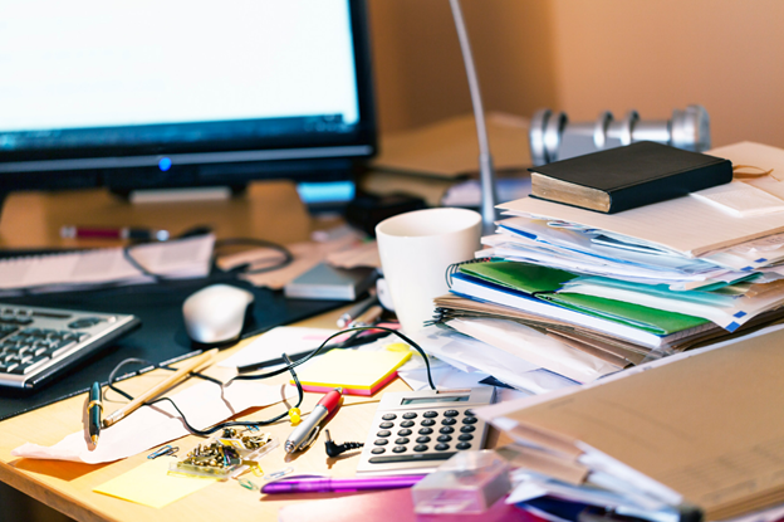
Who's farther from the camera here, point column 229, row 311 or the green folder near column 578, row 302?

Point column 229, row 311.

Who's farther from the camera here, the small metal object near column 615, row 133 or the black notebook?

The small metal object.

Who's farther from the camera here, point column 175, row 111 or point column 177, row 428?

Point column 175, row 111.

Tell me how far into the scene the calculator sits, measured from the camera.

909 millimeters.

Estimate depth: the purple pen near column 339, row 484.

862 millimeters.

What's the distance between the black notebook near column 627, row 176 and the purple pen near column 339, row 484?

361 millimeters.

